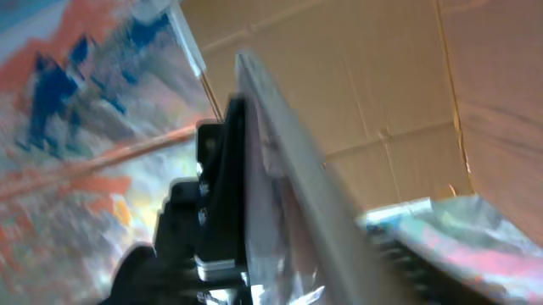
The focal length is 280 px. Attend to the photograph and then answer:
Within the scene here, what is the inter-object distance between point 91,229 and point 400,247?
3.695 ft

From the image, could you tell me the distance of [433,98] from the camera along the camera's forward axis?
0.675 m

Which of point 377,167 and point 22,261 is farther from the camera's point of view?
point 22,261

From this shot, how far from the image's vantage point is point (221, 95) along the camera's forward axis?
741mm

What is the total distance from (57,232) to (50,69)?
584 millimetres

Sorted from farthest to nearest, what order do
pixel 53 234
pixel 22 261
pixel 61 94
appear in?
pixel 22 261
pixel 53 234
pixel 61 94

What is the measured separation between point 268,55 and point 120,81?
0.423 meters

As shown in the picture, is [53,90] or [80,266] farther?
[80,266]

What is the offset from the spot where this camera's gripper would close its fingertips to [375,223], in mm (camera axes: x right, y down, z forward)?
(322, 183, 735)

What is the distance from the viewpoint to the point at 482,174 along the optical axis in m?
0.641

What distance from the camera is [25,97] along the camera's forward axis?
2.744 feet

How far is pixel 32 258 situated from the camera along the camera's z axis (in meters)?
1.057

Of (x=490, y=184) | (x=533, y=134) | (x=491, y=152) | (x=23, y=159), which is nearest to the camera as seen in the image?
(x=533, y=134)

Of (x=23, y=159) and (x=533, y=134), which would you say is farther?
(x=23, y=159)

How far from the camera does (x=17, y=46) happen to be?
790mm

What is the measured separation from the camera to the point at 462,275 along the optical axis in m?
0.838

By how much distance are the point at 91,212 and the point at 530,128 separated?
45.66 inches

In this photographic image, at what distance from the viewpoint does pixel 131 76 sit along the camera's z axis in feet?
2.489

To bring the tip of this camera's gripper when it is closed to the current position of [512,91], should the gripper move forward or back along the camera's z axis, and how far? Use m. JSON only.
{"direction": "forward", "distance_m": 0.350}

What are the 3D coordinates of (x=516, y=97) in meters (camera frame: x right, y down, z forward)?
(0.398, -0.086, 0.439)

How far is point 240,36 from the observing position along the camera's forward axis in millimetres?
689

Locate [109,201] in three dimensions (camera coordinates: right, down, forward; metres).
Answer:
(-0.525, 0.165, 0.903)

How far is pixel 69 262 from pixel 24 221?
0.718 feet

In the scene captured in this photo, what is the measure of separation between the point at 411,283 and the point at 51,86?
3.389 feet

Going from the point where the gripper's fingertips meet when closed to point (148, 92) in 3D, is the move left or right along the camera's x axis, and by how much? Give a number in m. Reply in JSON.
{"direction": "left", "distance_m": 0.334}

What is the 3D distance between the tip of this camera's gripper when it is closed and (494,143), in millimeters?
639

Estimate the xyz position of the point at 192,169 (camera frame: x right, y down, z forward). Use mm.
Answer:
(-227, 53, 815)
